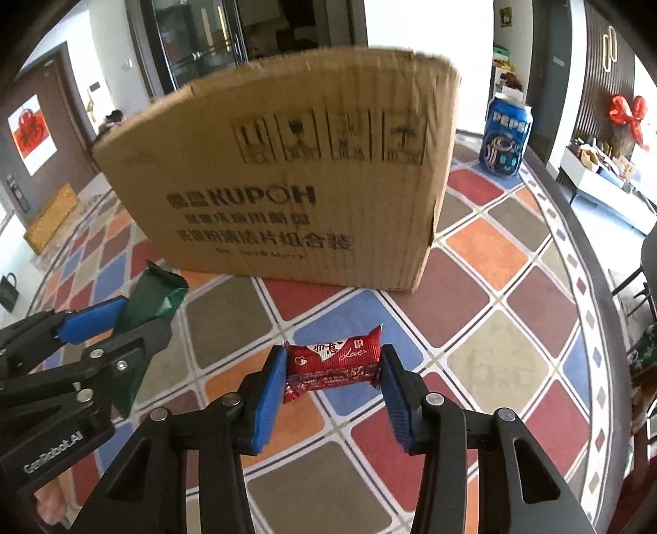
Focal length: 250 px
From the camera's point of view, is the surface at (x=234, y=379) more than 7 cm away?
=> yes
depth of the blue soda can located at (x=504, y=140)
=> ~22 cm
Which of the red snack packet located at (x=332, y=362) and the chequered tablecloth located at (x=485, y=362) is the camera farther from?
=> the chequered tablecloth
